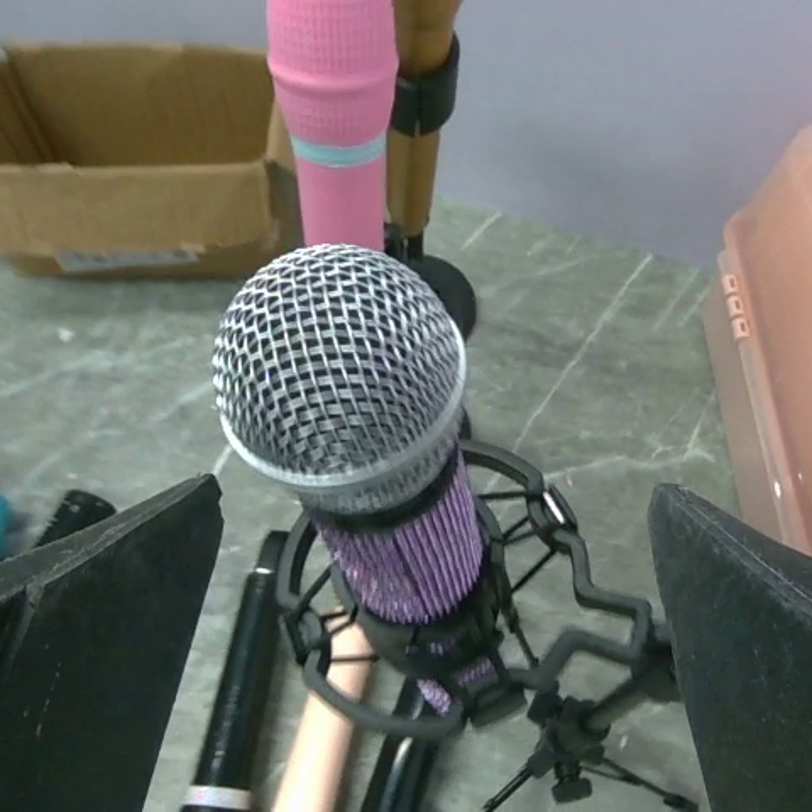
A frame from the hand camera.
Prompt: Planning a pinch grasp on the purple glitter microphone: how wide is it (meters)? Use a full sentence.
Response: The purple glitter microphone has a width of 0.043 m.

